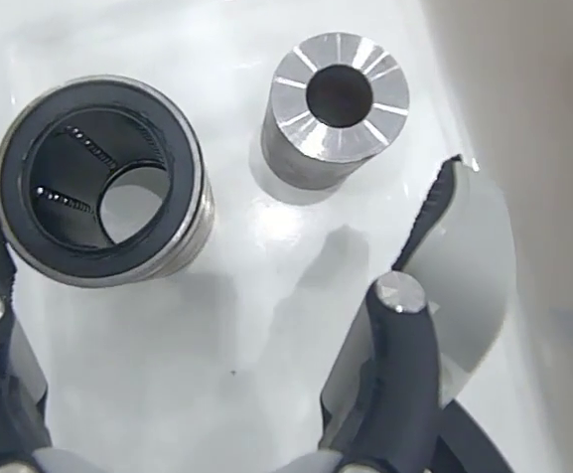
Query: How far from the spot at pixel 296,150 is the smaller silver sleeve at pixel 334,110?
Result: 0.6 inches
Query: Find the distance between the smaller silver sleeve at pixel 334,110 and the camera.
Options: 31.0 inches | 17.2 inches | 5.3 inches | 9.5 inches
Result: 5.3 inches
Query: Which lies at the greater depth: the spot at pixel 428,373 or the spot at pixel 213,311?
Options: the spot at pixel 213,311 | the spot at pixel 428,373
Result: the spot at pixel 213,311
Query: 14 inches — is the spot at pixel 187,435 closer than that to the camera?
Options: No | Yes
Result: Yes
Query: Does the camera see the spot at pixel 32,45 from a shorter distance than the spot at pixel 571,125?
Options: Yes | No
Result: No
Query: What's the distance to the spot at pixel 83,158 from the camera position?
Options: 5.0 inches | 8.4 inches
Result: 5.0 inches
